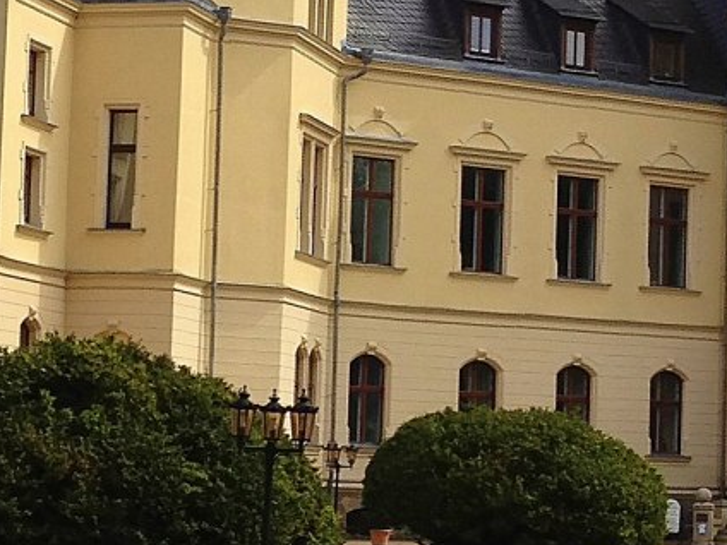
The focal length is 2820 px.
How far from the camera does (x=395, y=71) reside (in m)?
61.2

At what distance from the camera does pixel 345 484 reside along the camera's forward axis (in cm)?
5882

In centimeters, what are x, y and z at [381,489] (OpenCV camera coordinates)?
(25, 324, 4269)

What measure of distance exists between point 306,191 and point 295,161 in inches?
82.4

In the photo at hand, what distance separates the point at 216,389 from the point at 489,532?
653 inches

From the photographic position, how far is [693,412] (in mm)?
65316

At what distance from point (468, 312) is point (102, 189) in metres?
11.6

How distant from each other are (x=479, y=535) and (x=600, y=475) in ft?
6.30

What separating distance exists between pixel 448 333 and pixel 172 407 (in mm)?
37693

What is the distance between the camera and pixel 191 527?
2400 centimetres

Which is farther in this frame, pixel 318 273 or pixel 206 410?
pixel 318 273

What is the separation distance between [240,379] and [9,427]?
30674 millimetres

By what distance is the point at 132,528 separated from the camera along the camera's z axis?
78.5 ft

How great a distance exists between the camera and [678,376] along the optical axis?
214 feet

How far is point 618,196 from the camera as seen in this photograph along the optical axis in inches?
2544

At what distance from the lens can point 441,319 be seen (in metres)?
62.2

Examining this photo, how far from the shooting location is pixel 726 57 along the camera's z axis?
66837 millimetres

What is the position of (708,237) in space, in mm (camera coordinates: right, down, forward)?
(7679, -794, 65718)

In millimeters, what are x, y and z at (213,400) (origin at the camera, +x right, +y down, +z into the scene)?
(-1314, 1127, 24987)
